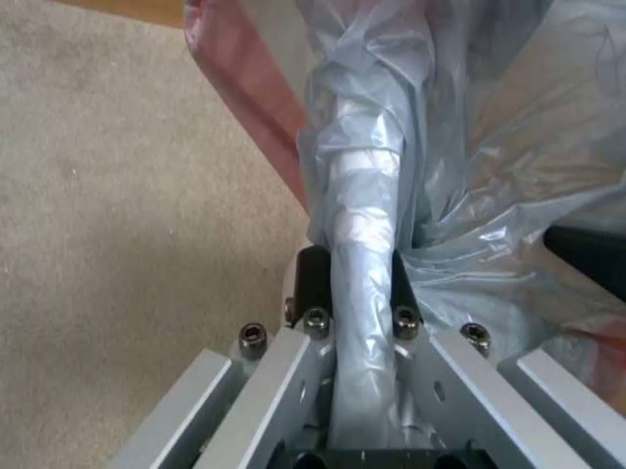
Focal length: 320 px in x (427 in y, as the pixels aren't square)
Q1. In terms of distance from the camera, does the spot at pixel (x=205, y=339) exceed the spot at pixel (x=425, y=373)?
A1. Yes.

Q2. In terms of distance from the camera, does the spot at pixel (x=36, y=355) exceed the spot at pixel (x=64, y=185)?
A2. No.

Q3. In terms of distance from the camera, does the spot at pixel (x=290, y=253) exceed the spot at pixel (x=53, y=426)?
A3. Yes.

Q4. The spot at pixel (x=36, y=60) — depth?
A4. ~37.0 cm.

Q5. Work out how far the spot at pixel (x=290, y=253) is from the spot at pixel (x=205, y=339).
A5. ~13.1 cm.

Q6. Give an estimate of the distance between the spot at pixel (x=36, y=60) and the spot at pixel (x=425, y=373).
A6. ~48.2 cm.

